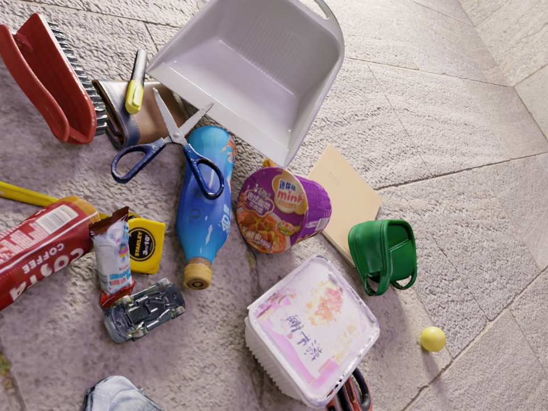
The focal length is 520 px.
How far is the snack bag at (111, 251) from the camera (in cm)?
50.3
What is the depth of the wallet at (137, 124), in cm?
66.0
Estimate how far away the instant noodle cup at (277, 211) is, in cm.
71.2
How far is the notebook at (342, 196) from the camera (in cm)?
89.6
